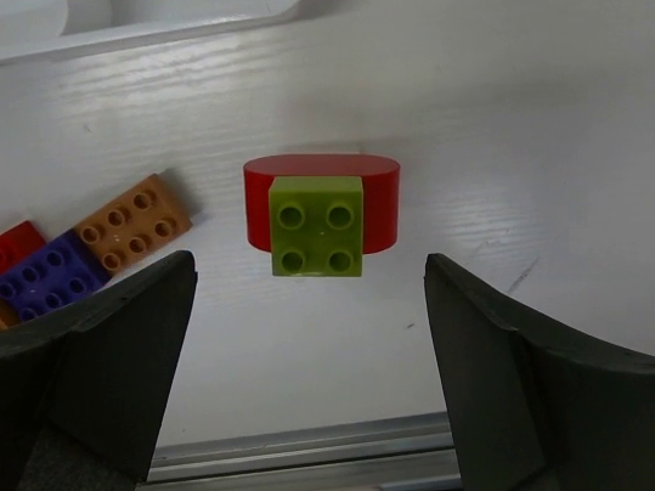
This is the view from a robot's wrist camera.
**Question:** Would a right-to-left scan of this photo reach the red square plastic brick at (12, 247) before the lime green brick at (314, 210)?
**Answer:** No

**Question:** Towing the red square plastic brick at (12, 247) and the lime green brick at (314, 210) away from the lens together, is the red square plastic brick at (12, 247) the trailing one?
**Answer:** No

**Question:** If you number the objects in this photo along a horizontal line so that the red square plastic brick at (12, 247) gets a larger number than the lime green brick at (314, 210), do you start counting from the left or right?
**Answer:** Right

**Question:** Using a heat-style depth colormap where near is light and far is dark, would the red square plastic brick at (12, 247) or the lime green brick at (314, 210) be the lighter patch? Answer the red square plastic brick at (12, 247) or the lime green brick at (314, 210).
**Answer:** The lime green brick

